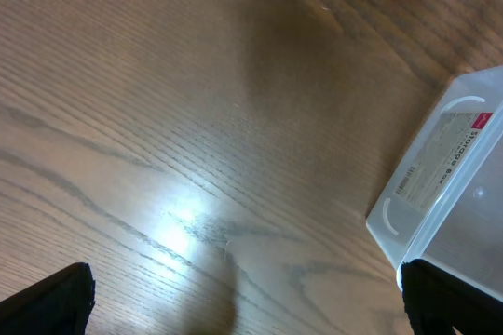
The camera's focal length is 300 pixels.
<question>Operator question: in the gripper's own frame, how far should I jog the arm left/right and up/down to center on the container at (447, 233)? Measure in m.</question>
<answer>right by 0.188 meters, down by 0.117 meters</answer>
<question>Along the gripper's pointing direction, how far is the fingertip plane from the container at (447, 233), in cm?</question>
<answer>roughly 16.9 centimeters</answer>
